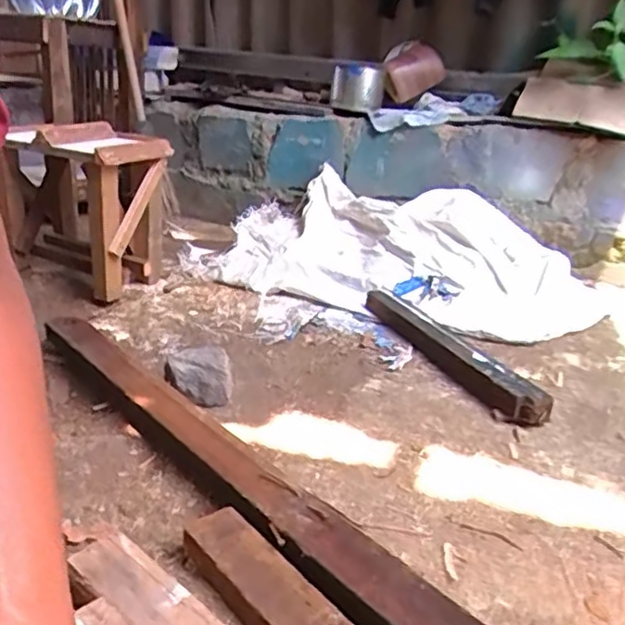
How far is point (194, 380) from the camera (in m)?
0.942
